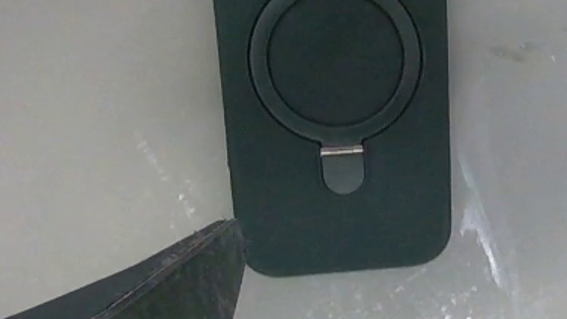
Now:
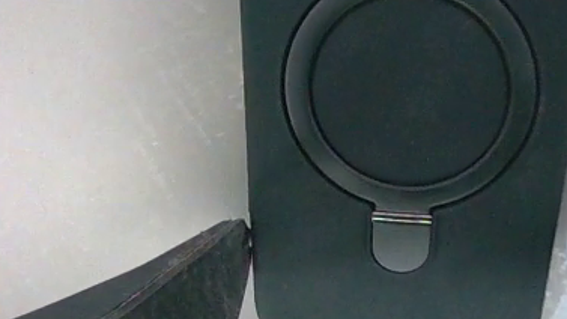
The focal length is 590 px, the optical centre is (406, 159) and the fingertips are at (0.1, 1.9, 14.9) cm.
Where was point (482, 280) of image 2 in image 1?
[404, 192]
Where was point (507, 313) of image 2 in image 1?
[426, 217]
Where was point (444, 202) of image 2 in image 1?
[370, 134]
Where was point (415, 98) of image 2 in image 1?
[340, 62]
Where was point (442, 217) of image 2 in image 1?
[370, 145]
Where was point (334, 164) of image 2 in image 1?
[290, 117]
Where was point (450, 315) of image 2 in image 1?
[384, 226]
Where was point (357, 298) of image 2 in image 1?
[315, 222]
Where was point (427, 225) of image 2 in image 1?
[361, 153]
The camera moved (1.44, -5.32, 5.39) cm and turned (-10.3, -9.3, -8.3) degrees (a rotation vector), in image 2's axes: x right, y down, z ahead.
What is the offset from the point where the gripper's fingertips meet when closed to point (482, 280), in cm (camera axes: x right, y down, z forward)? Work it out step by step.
Match in image 1: (404, 192)
Lens distortion: small
With the camera's turn undone = (404, 192) rotated by (10.3, 9.3, 8.3) degrees = (504, 92)
Shift in y = 92 - 280 = -188 px
Pixels from centre = 92 - 159 = -67 px
Depth = (focal length * move down - pixels from centre * move ahead) / shift = (590 * (-5.32) - (-67) * 5.39) / (-188) = (-3138.8 - (-361.13)) / (-188) = -2777.67 / (-188) = 14.8 cm
Right of the camera = (x - centre x) * depth / focal length = (482 - 406) * 14.8 / 590 = 1.9 cm
Down from the camera = (y - centre y) * depth / focal length = (280 - 159) * 14.8 / 590 = 3.0 cm
From the fingertips = (right, down, depth) - fingertips = (1.9, 3.0, 14.8) - (0.1, 1.9, 14.9) = (1.8, 1.1, -0.1) cm
Between the fingers? yes
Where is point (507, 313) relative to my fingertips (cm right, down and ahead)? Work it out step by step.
Match in image 1: (426, 217)
Lens distortion: small
With the camera's turn undone = (426, 217) rotated by (10.3, 9.3, 8.3) degrees = (522, 120)
Shift in y = 120 - 313 = -193 px
Pixels from centre = 120 - 159 = -39 px
Depth = (focal length * move down - pixels from centre * move ahead) / shift = (590 * (-5.32) - (-39) * 5.39) / (-193) = (-3138.8 - (-210.21)) / (-193) = -2928.59 / (-193) = 15.2 cm
Right of the camera = (x - centre x) * depth / focal length = (507 - 406) * 15.2 / 590 = 2.6 cm
Down from the camera = (y - centre y) * depth / focal length = (313 - 159) * 15.2 / 590 = 4.0 cm
From the fingertips = (right, down, depth) - fingertips = (2.6, 4.0, 15.2) - (0.1, 1.9, 14.9) = (2.5, 2.1, 0.3) cm
Between the fingers? maybe
